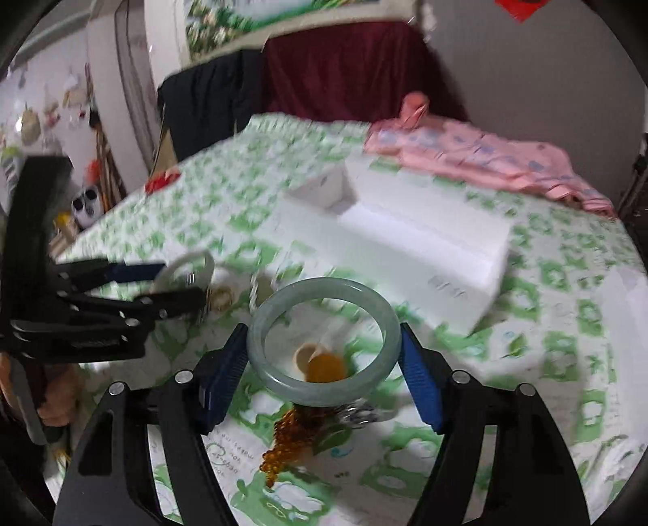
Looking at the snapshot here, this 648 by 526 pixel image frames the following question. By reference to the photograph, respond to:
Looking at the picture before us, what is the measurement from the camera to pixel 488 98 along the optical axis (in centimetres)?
45.3

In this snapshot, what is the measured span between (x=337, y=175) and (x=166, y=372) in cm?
24.1

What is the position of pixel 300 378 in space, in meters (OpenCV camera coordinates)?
(-0.013, 0.069, 0.139)

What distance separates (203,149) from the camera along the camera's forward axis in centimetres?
83.1

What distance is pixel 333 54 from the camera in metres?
0.435

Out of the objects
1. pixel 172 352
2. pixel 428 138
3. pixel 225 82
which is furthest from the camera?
pixel 225 82

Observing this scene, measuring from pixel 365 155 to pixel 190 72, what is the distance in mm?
898

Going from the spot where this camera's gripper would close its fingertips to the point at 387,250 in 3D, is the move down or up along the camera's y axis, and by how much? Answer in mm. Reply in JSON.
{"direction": "up", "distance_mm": 46}

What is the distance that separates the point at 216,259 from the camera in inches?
8.84

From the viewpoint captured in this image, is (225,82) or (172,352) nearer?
(172,352)

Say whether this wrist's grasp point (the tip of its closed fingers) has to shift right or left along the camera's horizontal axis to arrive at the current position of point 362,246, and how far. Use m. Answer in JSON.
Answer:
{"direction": "right", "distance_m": 0.027}

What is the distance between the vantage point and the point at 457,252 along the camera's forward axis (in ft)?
0.662

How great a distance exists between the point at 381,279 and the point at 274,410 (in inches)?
4.45

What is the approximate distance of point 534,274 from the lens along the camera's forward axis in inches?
6.78

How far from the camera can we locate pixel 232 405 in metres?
0.127

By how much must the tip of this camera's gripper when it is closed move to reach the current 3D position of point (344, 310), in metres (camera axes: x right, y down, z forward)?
(0.015, -0.004, 0.045)

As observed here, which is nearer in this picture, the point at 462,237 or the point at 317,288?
the point at 317,288

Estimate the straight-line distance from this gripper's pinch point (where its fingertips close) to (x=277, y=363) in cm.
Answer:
4.3

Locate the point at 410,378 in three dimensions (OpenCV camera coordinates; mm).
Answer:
(35, 45, 86)

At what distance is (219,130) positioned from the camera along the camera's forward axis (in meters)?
0.793

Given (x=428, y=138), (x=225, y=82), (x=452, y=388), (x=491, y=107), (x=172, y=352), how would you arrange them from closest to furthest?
1. (x=452, y=388)
2. (x=172, y=352)
3. (x=428, y=138)
4. (x=491, y=107)
5. (x=225, y=82)

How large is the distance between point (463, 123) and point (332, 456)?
75.1cm

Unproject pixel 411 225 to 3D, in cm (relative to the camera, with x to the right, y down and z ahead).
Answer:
(8.8, -3.9, 23.1)

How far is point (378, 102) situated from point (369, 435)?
586 mm

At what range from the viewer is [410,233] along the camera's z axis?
22.5cm

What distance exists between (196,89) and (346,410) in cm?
108.6

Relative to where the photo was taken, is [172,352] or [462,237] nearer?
[172,352]
